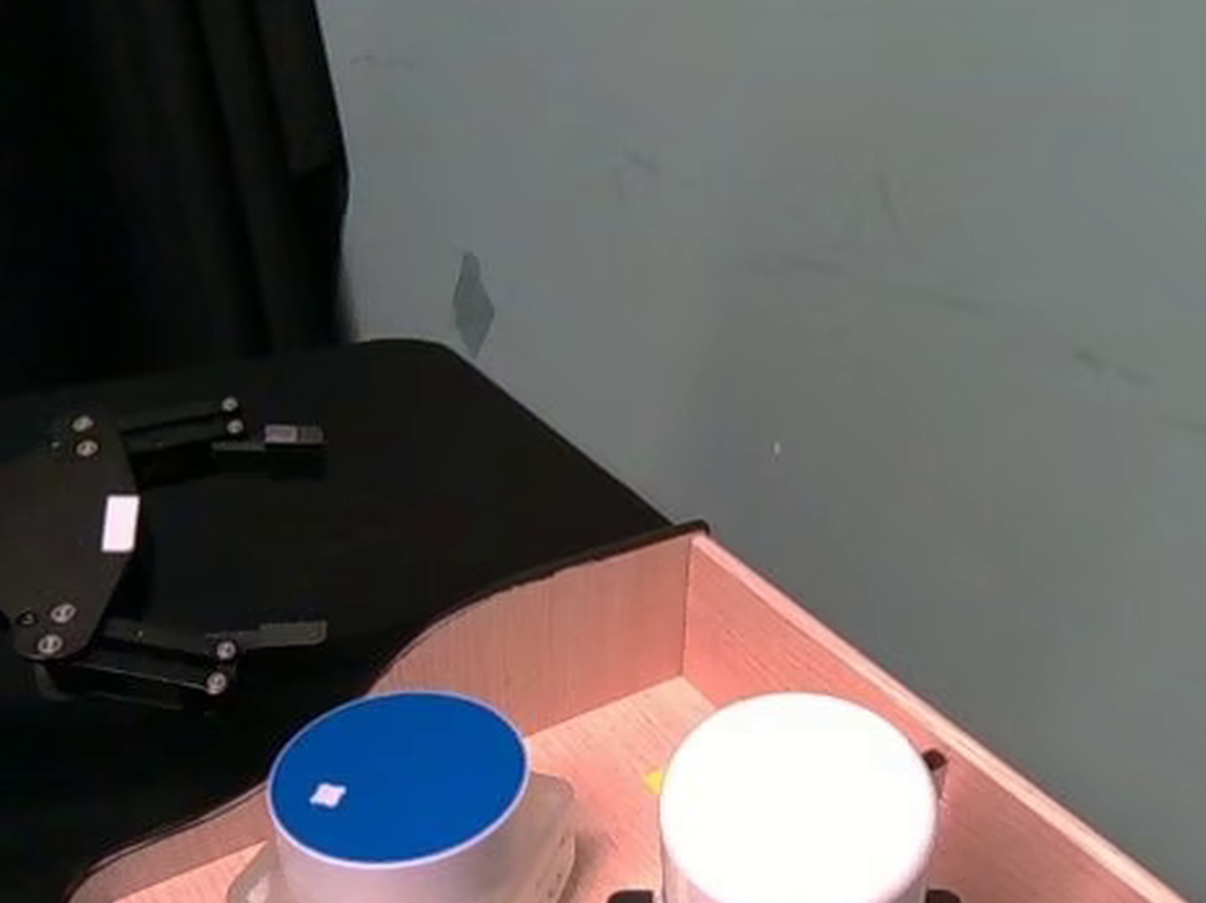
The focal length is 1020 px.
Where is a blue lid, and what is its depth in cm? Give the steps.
Pixel: (394, 777)
Endpoints: (271, 793), (525, 761)
Apparent span = sqrt((525 - 271)^2 + (793 - 761)^2) = 256 px
Real span ≈ 5.1 cm
Depth = focal length * real span / apparent span = 1020 * 5.1 / 256 = 20.3 cm
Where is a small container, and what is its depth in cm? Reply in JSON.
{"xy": [399, 893], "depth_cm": 19.9}
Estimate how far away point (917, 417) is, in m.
0.417
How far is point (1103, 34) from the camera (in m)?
0.306
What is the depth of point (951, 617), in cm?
43.7
